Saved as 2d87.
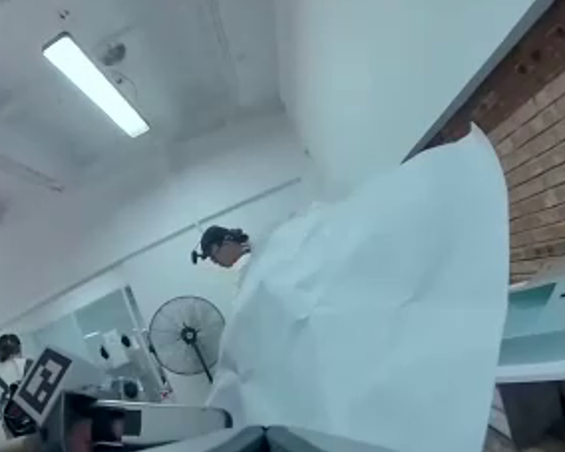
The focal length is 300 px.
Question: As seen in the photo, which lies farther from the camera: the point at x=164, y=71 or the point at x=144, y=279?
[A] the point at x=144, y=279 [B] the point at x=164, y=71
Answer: A

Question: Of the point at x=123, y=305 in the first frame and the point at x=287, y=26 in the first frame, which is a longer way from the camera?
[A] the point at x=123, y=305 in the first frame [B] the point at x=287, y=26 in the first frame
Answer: A

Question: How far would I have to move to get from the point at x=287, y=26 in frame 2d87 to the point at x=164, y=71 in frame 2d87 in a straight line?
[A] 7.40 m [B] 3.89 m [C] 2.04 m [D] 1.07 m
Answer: D

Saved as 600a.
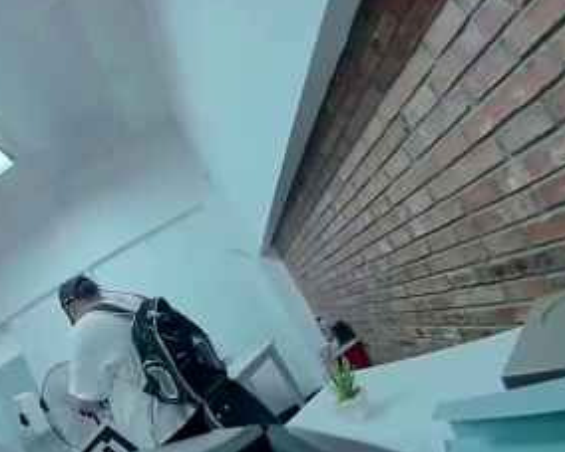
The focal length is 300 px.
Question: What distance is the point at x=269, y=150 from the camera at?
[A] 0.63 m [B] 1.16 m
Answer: B

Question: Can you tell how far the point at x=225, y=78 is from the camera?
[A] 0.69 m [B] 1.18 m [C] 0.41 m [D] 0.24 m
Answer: B

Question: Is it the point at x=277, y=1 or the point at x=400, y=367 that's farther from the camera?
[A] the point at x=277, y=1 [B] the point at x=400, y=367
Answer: A

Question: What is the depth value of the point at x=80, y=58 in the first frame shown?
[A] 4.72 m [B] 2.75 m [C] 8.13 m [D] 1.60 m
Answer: D

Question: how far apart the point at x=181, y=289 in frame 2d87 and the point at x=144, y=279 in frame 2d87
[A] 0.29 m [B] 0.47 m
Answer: B

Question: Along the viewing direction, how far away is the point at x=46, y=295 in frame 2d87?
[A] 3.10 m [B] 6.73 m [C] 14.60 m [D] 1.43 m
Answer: A

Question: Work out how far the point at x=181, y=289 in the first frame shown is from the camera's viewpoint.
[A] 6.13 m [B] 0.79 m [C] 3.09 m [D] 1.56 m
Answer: C

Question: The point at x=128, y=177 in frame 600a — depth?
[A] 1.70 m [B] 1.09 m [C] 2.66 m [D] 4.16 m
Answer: C

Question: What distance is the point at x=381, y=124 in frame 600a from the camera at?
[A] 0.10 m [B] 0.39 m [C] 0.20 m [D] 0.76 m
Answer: D

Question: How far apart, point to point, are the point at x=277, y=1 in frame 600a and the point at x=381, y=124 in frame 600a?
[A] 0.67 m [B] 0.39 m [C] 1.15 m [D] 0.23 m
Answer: B

